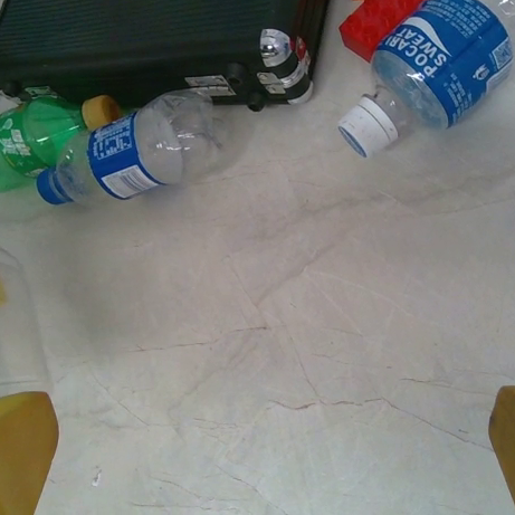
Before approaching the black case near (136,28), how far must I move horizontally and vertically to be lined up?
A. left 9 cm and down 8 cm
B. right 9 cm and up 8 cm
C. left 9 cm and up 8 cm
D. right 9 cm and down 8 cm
C. left 9 cm and up 8 cm
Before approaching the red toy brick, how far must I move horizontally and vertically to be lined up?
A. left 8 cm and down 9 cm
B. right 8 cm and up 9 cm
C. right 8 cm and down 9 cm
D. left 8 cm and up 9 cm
B. right 8 cm and up 9 cm
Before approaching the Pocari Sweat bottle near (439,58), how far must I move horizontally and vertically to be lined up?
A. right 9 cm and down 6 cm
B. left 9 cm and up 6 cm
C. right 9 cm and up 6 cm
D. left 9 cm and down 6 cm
C. right 9 cm and up 6 cm
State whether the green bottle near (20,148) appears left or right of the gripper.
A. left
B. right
A. left
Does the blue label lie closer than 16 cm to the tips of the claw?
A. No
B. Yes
A. No
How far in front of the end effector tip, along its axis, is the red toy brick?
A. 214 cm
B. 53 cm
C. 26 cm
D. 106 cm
C. 26 cm
